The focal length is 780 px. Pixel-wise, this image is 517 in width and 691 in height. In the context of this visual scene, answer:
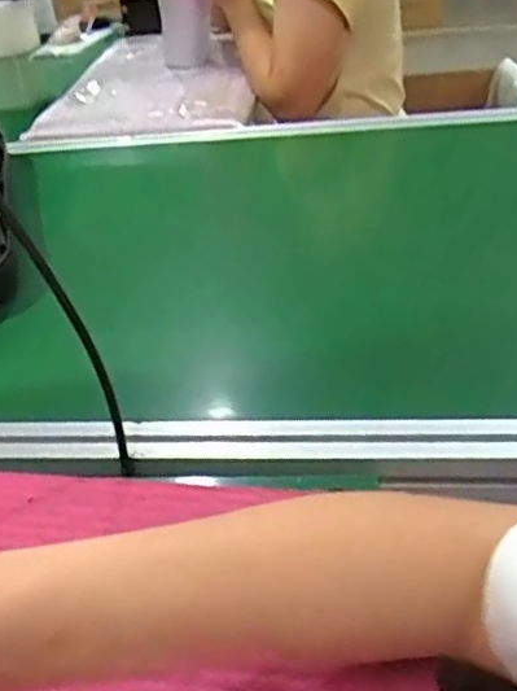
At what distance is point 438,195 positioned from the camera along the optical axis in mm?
1120

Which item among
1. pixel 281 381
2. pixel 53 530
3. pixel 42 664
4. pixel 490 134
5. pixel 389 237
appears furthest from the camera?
pixel 281 381

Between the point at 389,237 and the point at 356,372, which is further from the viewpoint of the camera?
the point at 356,372

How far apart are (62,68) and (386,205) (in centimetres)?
88.2

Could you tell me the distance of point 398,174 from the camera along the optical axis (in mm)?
1111

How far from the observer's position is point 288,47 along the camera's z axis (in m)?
1.157

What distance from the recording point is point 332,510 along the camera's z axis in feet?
1.087

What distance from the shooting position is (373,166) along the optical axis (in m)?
1.098

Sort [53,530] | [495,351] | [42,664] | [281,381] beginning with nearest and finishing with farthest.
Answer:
[42,664] → [53,530] → [495,351] → [281,381]

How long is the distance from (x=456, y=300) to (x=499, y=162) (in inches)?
13.48

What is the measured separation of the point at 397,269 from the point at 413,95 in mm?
901

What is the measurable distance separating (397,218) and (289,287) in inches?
11.33

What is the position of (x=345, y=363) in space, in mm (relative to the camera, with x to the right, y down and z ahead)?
(171, 37, 1550)

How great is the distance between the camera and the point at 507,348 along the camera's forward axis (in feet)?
4.649

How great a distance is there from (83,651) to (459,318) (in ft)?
3.934

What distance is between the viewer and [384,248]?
1275mm

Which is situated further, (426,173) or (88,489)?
(426,173)

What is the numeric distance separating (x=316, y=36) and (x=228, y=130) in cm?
19.5

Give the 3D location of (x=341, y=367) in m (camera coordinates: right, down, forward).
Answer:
(0.164, 0.045, 1.558)

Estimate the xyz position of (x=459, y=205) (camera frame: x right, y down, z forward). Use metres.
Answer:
(0.283, -0.196, 1.125)

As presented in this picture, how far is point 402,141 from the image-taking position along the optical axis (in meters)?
1.039

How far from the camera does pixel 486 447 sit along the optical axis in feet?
1.631

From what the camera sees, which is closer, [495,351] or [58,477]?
[58,477]
